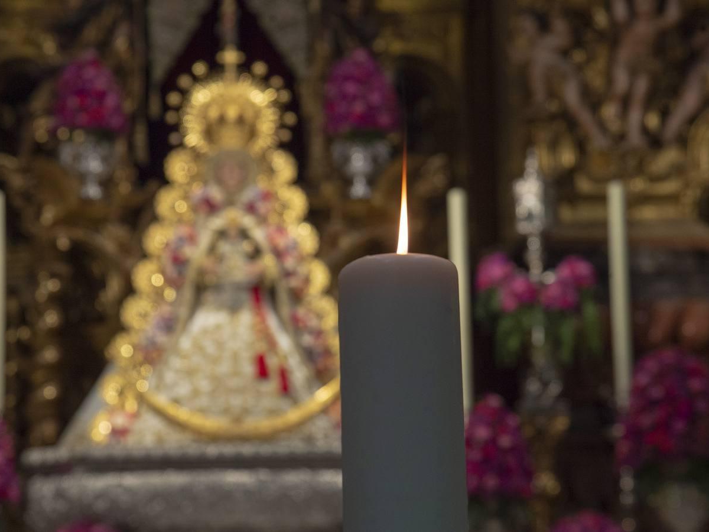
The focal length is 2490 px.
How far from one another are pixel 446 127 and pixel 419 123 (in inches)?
4.6

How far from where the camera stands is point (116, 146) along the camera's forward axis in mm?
7559

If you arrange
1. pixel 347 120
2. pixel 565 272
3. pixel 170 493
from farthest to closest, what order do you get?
pixel 347 120
pixel 565 272
pixel 170 493

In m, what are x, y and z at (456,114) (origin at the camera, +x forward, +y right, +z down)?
(8.15, 0.33, -0.49)

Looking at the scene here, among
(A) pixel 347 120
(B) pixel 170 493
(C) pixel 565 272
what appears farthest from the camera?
(A) pixel 347 120

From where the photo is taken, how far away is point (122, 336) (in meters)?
6.51

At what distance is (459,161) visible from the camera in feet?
26.4

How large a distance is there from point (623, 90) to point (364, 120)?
2.53 feet

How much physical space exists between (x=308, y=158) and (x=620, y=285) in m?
2.17

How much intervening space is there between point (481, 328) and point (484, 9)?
3.64 ft

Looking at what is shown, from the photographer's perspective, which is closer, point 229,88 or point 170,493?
point 170,493

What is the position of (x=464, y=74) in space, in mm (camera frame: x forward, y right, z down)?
(8142, 358, -626)

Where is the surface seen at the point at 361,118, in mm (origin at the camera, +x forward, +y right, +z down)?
(7398, 20, -438)

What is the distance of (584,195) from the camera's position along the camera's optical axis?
7.32 m

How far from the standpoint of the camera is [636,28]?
24.3ft

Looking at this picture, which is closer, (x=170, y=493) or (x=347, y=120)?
(x=170, y=493)

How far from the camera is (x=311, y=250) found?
6695mm

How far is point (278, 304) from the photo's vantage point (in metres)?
6.50

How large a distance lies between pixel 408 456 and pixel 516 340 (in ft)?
16.8

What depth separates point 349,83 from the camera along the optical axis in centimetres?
742

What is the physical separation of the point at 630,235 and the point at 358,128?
922 mm

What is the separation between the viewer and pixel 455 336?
3.99 feet
